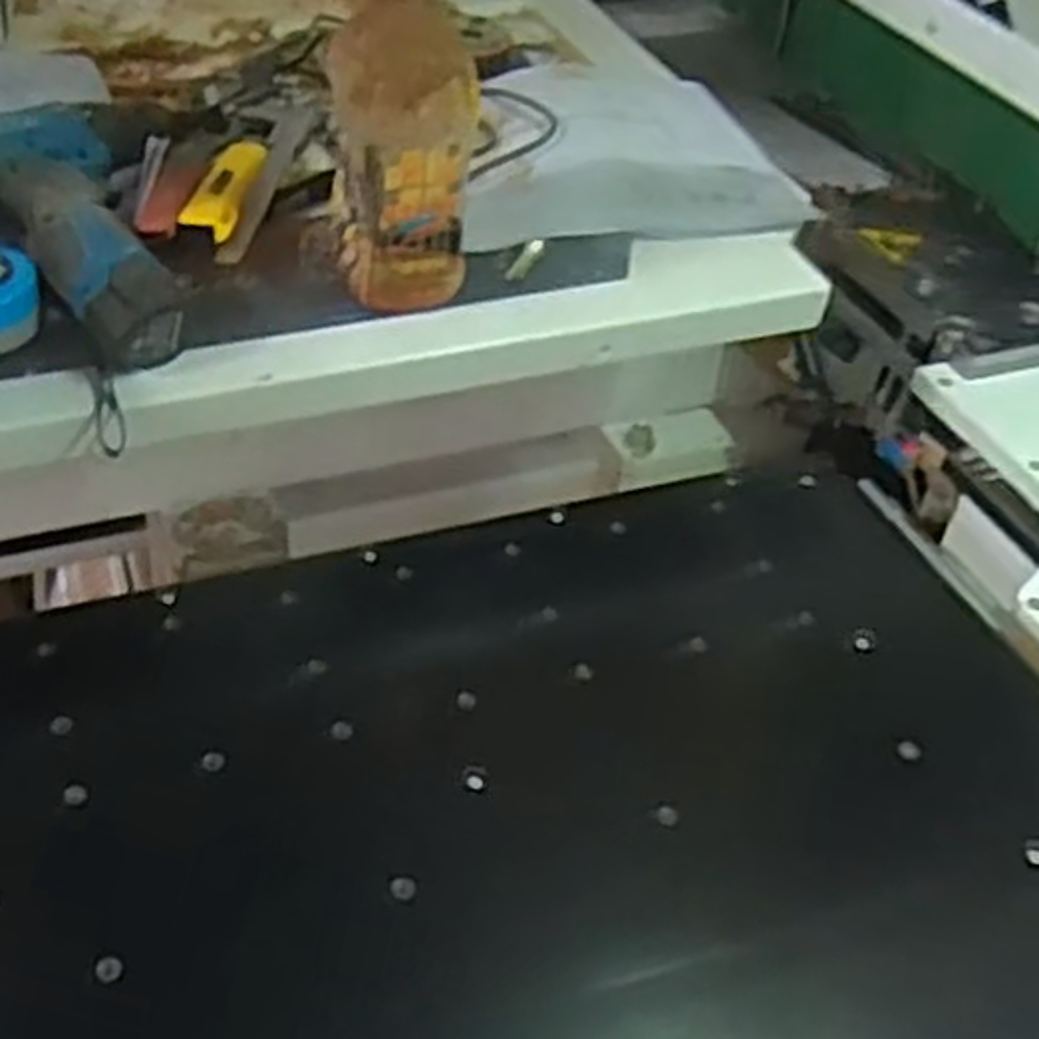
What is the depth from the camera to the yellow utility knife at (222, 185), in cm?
80.8
